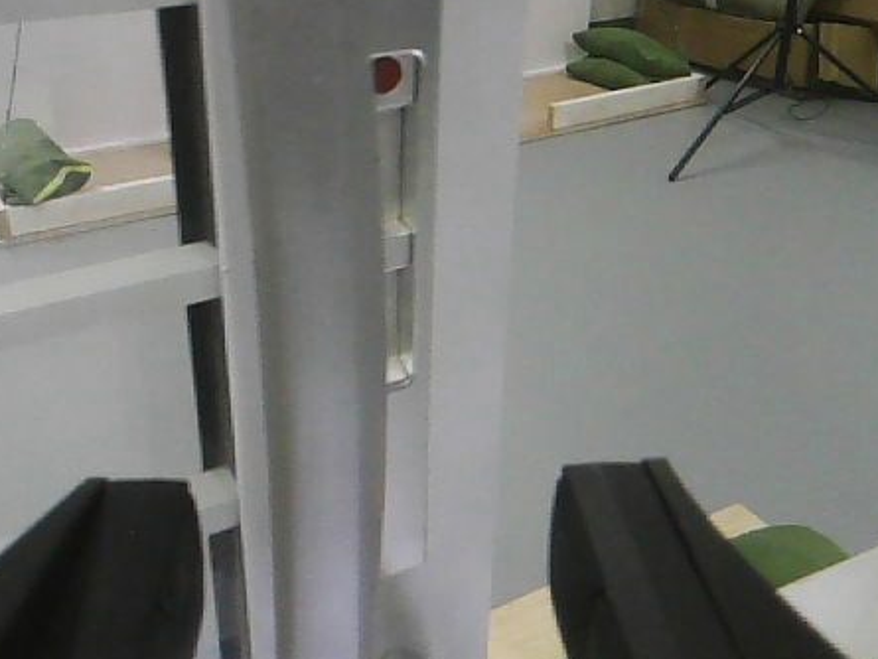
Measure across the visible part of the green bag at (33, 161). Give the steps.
Real size ~ 1.7 cm
Endpoints: (5, 198), (50, 141)
Size in the image = sqrt((50 - 5)**2 + (198 - 141)**2) = 73 px
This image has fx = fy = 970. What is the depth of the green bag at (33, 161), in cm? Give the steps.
Depth = focal length * real size / size in the image = 970 * 1.7 / 73 = 22.6 cm
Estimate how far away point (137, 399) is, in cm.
25.7
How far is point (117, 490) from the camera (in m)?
0.110
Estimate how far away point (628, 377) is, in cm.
190.5
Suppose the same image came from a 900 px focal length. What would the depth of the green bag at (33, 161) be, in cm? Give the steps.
Depth = focal length * real size / size in the image = 900 * 1.7 / 73 = 21.0 cm
